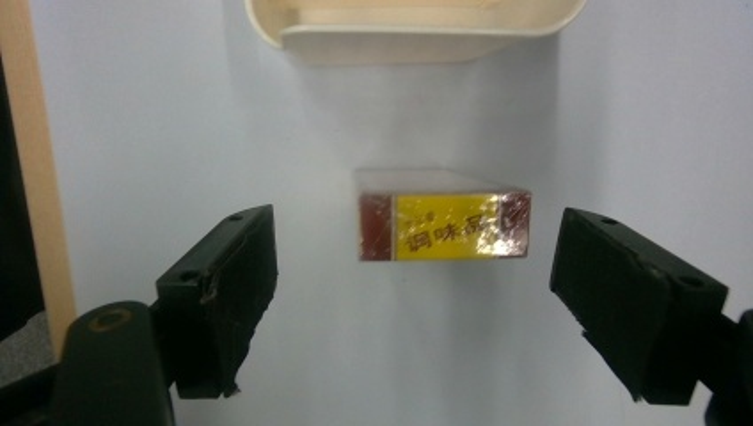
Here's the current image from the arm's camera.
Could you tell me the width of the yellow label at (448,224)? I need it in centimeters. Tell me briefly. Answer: The real-world width of the yellow label at (448,224) is close to 2 cm.
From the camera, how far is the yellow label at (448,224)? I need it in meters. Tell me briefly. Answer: Relative to the camera, the yellow label at (448,224) sits at a depth of 0.13 m.
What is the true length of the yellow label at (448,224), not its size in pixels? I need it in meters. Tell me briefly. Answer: Measured end to end, the yellow label at (448,224) is approximately 0.03 m.
